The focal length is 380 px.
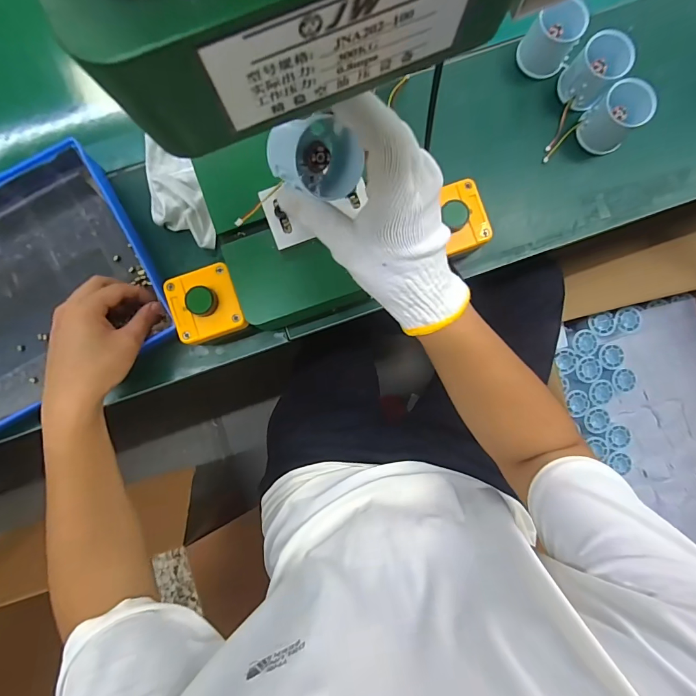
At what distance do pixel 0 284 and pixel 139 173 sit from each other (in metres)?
0.200

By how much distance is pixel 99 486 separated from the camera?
365 millimetres

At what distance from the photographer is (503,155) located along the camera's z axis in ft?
1.473

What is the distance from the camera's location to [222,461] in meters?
1.160

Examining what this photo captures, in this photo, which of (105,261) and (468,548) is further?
(105,261)

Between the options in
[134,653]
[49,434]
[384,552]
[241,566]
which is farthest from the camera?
[241,566]

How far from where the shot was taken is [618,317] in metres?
0.821

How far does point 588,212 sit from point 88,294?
54.3 centimetres

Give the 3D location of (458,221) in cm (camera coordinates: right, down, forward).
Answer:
(10.9, -12.4, 37.6)

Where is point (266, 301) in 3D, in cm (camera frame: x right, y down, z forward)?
(-8.0, -4.6, 37.7)

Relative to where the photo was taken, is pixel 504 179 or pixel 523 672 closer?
pixel 523 672

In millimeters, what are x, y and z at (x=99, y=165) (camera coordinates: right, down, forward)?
(-286, -210, 442)

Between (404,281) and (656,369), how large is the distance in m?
0.875

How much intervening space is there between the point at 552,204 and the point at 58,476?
0.585 meters

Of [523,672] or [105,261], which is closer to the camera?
[523,672]

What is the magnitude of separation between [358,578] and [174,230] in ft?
1.371

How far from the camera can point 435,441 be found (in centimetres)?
58.6

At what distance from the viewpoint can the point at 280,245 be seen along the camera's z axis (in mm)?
368

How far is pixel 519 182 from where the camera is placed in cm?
44.6

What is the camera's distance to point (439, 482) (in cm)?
48.8

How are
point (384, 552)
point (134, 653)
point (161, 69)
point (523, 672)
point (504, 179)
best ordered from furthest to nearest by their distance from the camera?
point (504, 179) > point (384, 552) > point (134, 653) > point (523, 672) > point (161, 69)

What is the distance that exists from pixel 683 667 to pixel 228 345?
424mm

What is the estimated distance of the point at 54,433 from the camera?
0.346 meters
